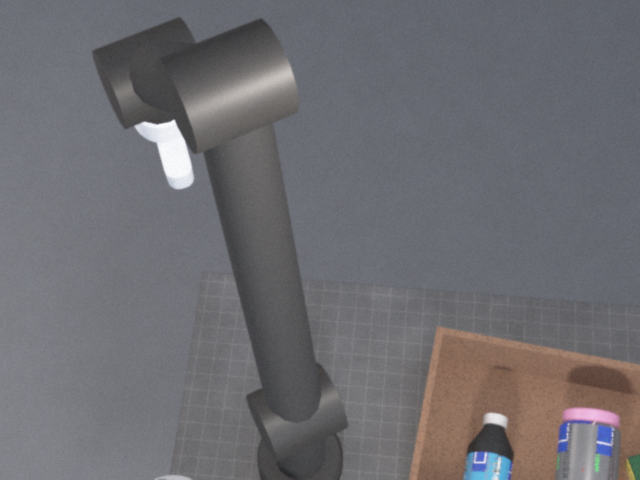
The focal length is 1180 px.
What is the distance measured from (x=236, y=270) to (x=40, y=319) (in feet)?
4.146

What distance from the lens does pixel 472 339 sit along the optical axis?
145.8cm

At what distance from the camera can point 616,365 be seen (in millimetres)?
1440

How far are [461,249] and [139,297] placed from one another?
2.078ft

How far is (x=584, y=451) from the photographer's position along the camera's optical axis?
137.3 centimetres

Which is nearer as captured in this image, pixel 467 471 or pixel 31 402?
pixel 467 471

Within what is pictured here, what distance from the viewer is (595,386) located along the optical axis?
1.500 m

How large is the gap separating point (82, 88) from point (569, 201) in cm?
104.6

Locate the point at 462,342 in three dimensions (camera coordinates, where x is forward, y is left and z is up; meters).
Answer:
(1.471, -0.178, -0.128)

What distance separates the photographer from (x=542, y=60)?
8.311 feet

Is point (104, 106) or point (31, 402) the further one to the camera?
point (104, 106)

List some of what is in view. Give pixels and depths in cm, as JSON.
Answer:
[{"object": "bottle", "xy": [490, 451], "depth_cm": 140.4}]

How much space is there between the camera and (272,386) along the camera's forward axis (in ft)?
3.971

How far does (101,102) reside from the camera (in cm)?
248.9

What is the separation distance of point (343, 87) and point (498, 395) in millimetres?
1146

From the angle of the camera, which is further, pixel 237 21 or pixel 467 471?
pixel 237 21

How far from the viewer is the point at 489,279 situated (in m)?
2.277

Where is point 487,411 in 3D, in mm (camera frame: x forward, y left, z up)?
(1488, -212, -217)
